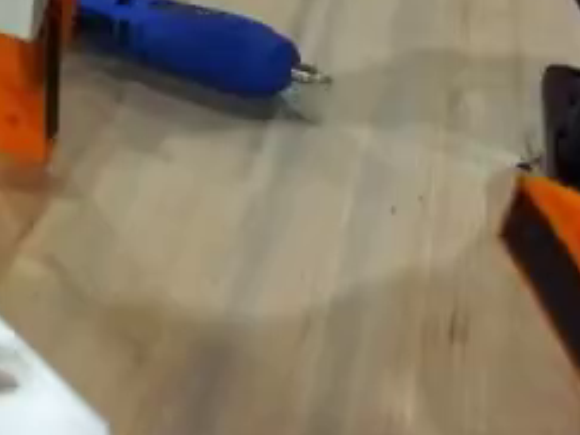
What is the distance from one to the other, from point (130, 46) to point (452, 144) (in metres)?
0.202

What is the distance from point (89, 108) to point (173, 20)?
76mm

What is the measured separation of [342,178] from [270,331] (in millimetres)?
127

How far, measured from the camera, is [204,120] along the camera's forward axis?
51.9 cm

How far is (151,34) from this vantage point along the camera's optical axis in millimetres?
529

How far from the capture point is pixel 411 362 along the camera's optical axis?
397 millimetres

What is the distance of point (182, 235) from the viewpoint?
0.436m

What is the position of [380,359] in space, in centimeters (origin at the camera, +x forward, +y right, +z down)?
(39.5, 3.7, 6.0)

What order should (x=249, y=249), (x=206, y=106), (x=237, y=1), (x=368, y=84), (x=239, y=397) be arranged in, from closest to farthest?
1. (x=239, y=397)
2. (x=249, y=249)
3. (x=206, y=106)
4. (x=368, y=84)
5. (x=237, y=1)

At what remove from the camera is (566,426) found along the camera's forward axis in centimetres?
38.6

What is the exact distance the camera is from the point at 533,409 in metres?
0.389

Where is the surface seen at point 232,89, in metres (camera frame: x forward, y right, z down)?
(0.532, -0.035, -0.078)

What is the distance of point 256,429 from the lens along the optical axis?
1.165 feet

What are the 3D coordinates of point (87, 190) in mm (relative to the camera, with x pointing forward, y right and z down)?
(452, -107, -14)

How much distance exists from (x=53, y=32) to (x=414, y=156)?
8.65 inches

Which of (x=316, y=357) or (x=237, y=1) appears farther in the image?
(x=237, y=1)

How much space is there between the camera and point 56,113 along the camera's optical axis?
45.0cm

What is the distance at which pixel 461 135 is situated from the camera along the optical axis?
21.40 inches

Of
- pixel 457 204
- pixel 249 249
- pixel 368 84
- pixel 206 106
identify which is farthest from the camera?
pixel 368 84

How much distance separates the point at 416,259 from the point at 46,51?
8.24 inches

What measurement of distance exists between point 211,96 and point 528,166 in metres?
0.185

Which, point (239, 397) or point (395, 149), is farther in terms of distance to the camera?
point (395, 149)

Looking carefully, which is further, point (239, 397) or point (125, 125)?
point (125, 125)
